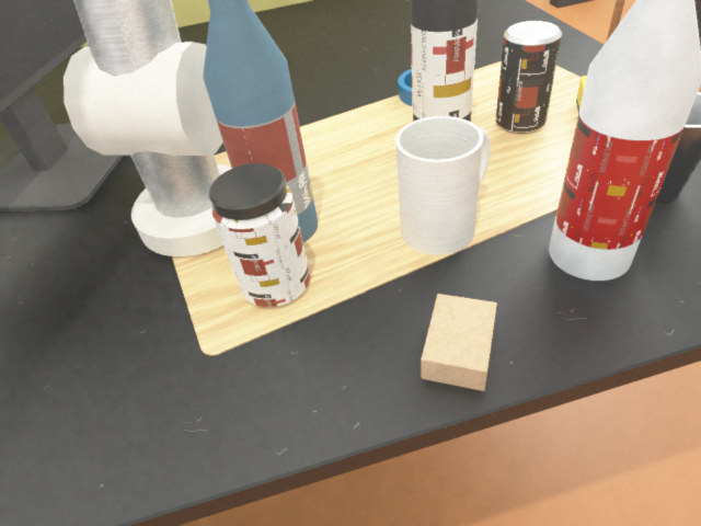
**Question:** I want to know how far the mug seen at (440, 184) is from the camera. Round it.
**Answer:** 18 inches

**Question:** Depth to the box seen at (459, 342), please. Round it.
**Answer:** 16 inches

**Question:** Depth comparison between the can seen at (527, 76) and the jar seen at (261, 233): which is farther?
**Answer:** the can

**Question:** What is the distance between the jar seen at (261, 233) and the can seen at (527, 76), measured point to point? Round it.
**Answer:** 16 inches

**Question:** Are the camera and the surface at (424, 2) separated by more than 41 inches?
**Answer:** no

**Question:** I need the actual distance from the surface at (464, 335) to the mug seen at (440, 184), not the on-screen one. Round it.
**Answer:** 6 inches

